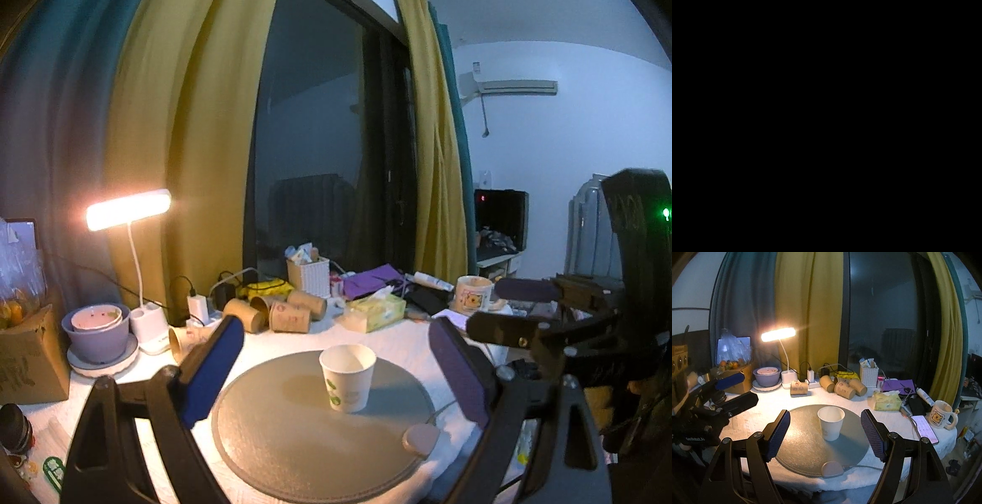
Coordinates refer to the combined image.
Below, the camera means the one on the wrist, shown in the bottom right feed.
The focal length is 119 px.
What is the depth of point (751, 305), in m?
0.505
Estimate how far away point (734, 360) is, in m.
0.508
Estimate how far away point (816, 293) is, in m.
0.505
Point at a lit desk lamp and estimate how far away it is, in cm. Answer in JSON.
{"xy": [778, 334], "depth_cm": 47.5}
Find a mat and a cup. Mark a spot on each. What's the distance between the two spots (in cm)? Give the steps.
Mat: at (804, 445), depth ~ 28.6 cm
Cup: at (831, 424), depth ~ 27.6 cm
Gap in the image plane ~ 10.4 cm
Depth gap = 28.6 - 27.6 = 1.0 cm
Total distance = sqrt(gap in the image plane**2 + depth gap**2) = sqrt(10.4**2 + 1.0**2) = 10.4 cm
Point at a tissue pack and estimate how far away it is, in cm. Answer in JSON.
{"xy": [886, 400], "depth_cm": 42.7}
